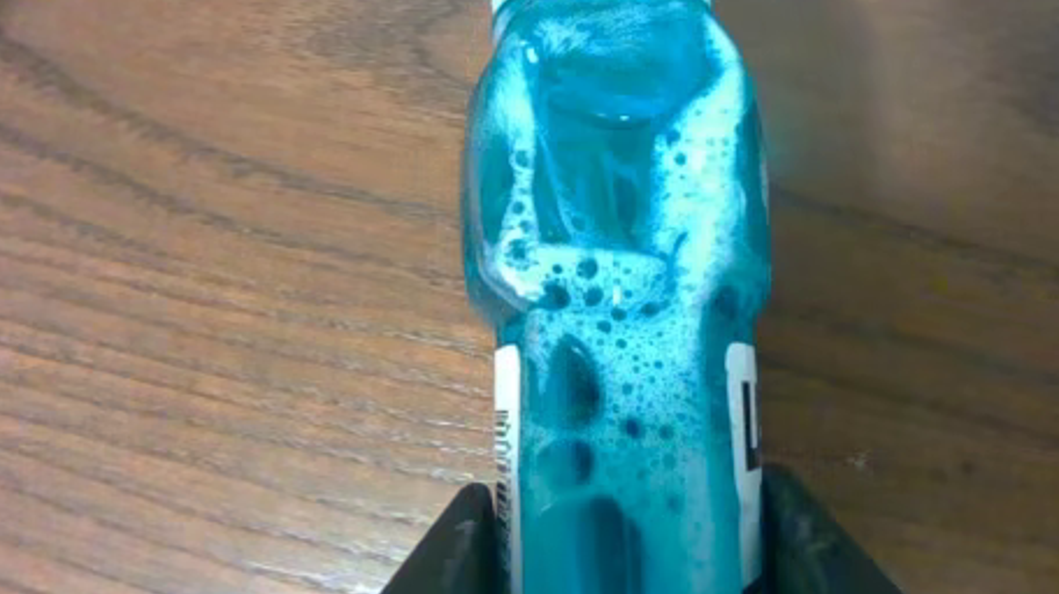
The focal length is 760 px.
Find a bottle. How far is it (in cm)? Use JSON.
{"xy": [616, 179], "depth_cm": 8.3}
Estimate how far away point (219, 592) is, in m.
0.140
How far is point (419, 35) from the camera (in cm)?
15.5
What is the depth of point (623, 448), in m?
0.076
